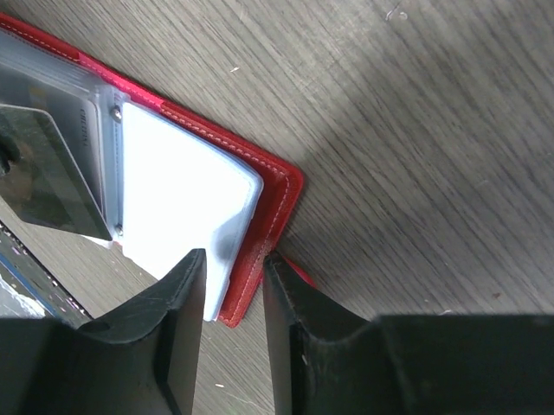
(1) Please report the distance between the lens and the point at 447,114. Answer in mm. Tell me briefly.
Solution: Along the camera's viewing axis, the point at 447,114 is 96 mm out.
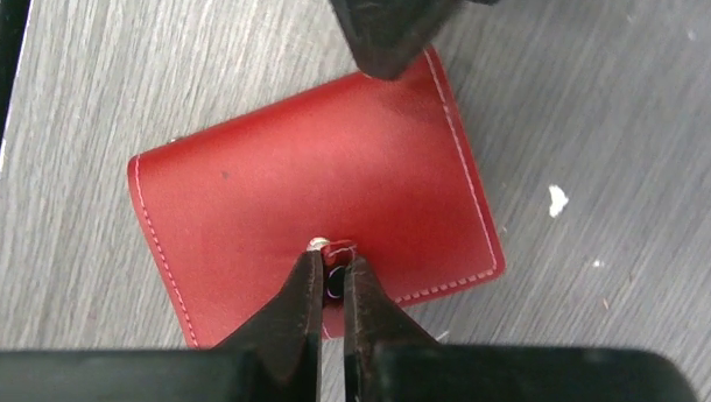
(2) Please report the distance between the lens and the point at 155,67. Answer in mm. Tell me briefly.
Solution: Along the camera's viewing axis, the point at 155,67 is 170 mm out.
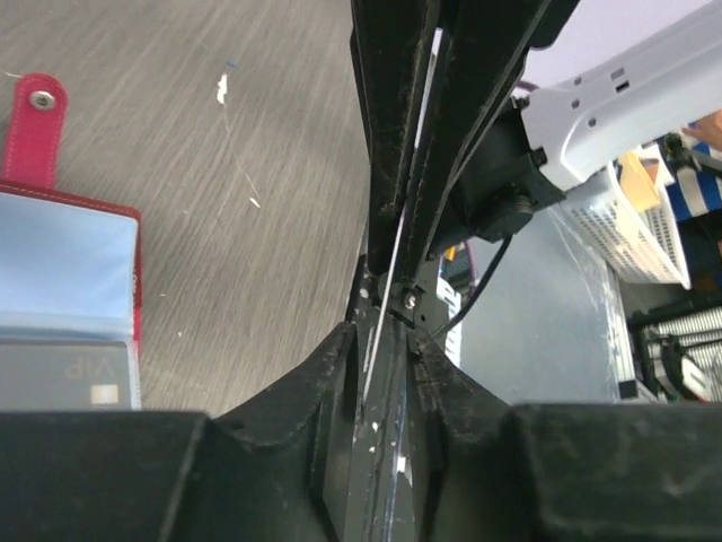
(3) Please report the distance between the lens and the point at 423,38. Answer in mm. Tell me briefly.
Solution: Along the camera's viewing axis, the point at 423,38 is 96 mm out.
